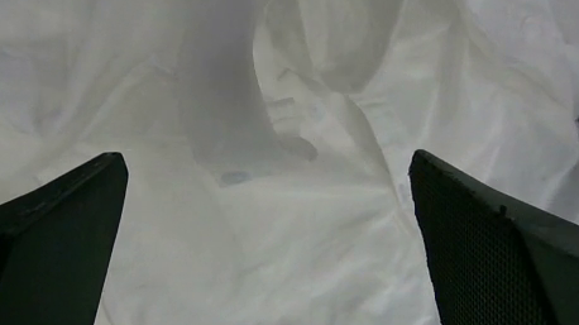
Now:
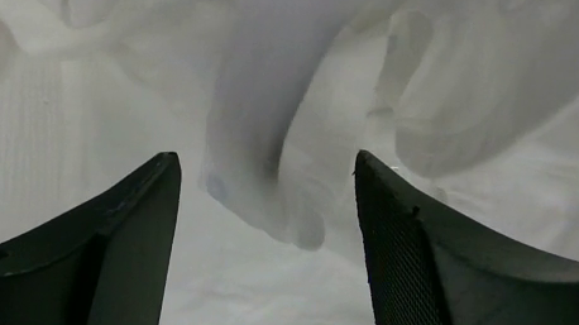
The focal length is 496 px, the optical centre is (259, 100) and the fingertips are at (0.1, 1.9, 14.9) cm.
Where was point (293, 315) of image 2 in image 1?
[309, 251]
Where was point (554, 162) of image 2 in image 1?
[408, 47]
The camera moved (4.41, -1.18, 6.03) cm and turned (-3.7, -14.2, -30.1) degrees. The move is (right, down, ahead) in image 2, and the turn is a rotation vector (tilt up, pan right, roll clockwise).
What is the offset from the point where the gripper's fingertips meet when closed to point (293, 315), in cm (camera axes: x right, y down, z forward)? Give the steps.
Same point in image 1: (309, 251)
Lens distortion: small
Without the rotation = (309, 251) rotated by (3.7, 14.2, 30.1) degrees = (353, 259)
Disparity in x = 353 - 293 = 60 px
Pixels from centre = 353 - 259 = 94 px
Depth = (focal length * move right - pixels from centre * move ahead) / disparity = (496 * 4.41 - 94 * 6.03) / 60 = (2187.36 - 566.82) / 60 = 1620.54 / 60 = 27.0 cm
Right of the camera = (x - centre x) * depth / focal length = (293 - 259) * 27.0 / 496 = 1.9 cm
Down from the camera = (y - centre y) * depth / focal length = (315 - 100) * 27.0 / 496 = 11.7 cm
Offset = (right, down, depth) - fingertips = (1.9, 11.7, 27.0) - (0.1, 1.9, 14.9) = (1.8, 9.8, 12.1) cm
Is that point where the fingertips would close? no
